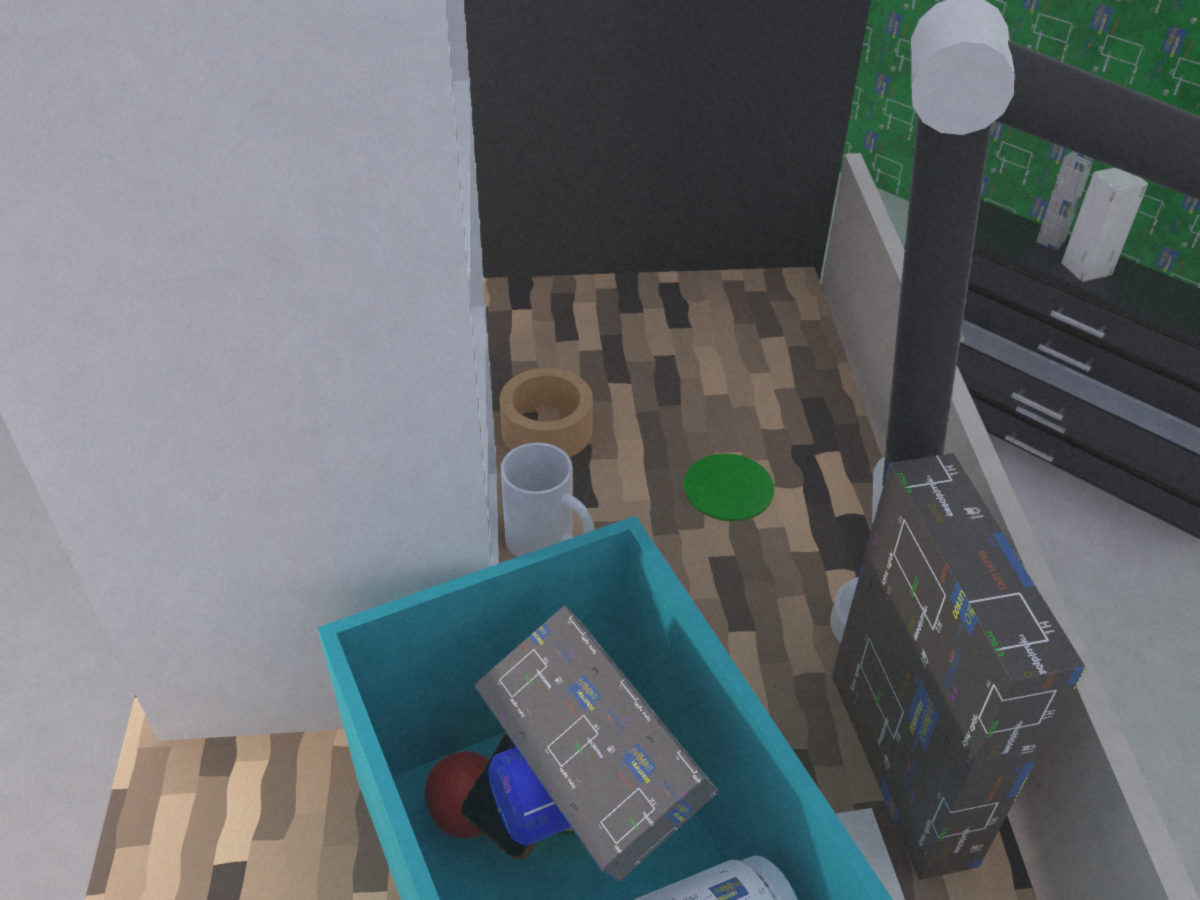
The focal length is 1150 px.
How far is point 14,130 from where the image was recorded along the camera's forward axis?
0.608m

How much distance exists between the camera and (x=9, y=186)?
2.068 ft

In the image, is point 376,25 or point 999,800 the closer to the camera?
point 376,25

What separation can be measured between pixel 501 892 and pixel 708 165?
88.8 centimetres

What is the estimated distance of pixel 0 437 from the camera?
8.345 ft

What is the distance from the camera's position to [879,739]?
0.980 m

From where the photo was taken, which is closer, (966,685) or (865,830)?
(966,685)

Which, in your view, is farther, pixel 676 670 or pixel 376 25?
pixel 676 670

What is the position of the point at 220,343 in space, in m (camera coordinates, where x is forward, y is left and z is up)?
(0.717, 0.236, 0.066)

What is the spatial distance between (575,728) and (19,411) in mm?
423

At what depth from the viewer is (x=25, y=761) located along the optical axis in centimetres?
198.1

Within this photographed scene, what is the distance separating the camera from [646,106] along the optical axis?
1358 millimetres

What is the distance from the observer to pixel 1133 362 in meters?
2.254

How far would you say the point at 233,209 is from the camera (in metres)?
0.652

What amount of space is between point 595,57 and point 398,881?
0.901m

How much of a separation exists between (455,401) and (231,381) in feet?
0.470

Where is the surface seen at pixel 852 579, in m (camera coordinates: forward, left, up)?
(1.120, -0.245, -0.126)
